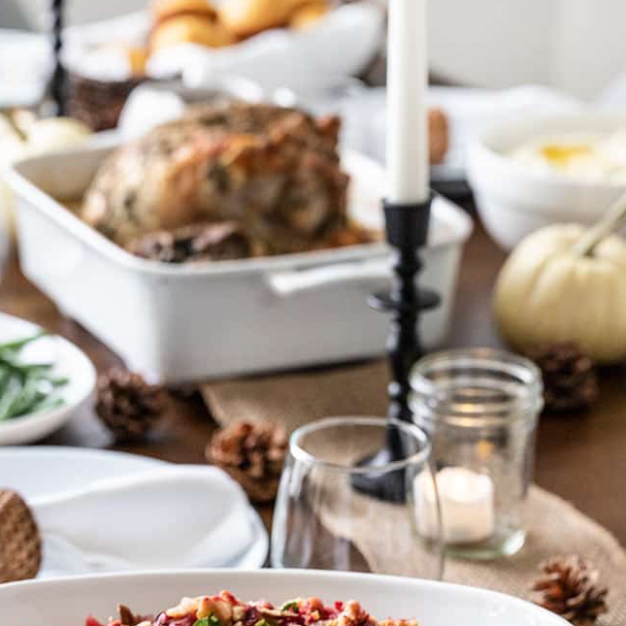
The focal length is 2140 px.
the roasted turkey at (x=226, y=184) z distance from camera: 1.65 metres
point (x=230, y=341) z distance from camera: 1.60 metres
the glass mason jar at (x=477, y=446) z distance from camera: 1.40 metres
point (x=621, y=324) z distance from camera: 1.60 metres
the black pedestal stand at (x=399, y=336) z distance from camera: 1.42 metres
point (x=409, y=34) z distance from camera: 1.30 metres
